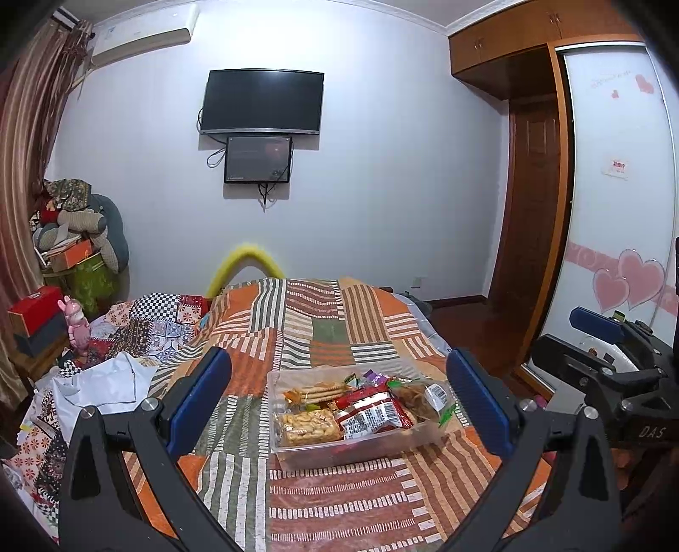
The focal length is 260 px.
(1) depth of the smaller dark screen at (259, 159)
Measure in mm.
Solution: About 1355 mm.
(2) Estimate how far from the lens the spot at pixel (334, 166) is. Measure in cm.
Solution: 157 cm or so.
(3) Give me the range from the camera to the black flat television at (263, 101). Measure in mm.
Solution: Roughly 1243 mm from the viewpoint.
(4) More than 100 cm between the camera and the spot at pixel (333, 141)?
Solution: yes
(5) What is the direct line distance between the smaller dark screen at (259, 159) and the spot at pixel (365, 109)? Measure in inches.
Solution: Estimated: 31 in.
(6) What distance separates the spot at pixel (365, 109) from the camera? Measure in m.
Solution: 1.49 m, roughly.
